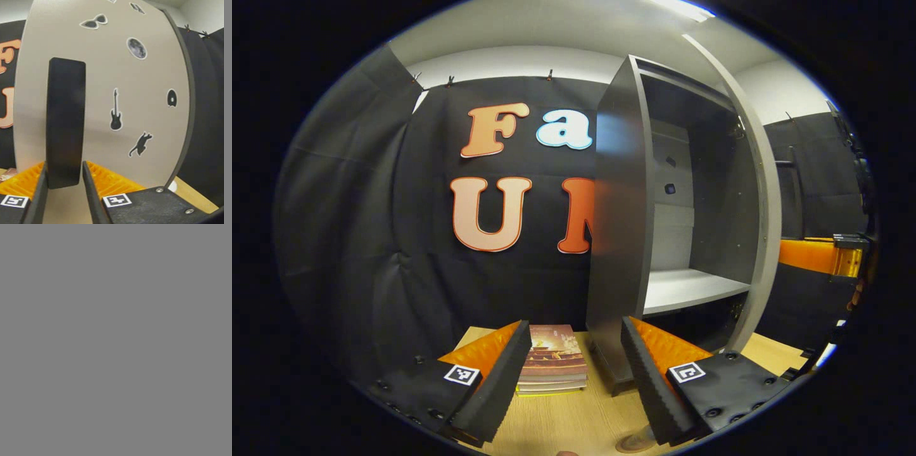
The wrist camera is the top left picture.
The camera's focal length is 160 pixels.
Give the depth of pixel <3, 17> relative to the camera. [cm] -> I'd estimate 105.1 cm.
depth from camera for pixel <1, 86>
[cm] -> Somewhere near 77.4 cm.
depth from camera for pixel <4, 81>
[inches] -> Its depth is about 30.8 in.
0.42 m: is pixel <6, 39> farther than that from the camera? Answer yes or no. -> Yes
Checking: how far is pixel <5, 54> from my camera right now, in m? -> Depth: 0.774 m.
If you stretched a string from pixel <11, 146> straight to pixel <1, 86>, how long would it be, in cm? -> About 44.3 cm, straight-line.
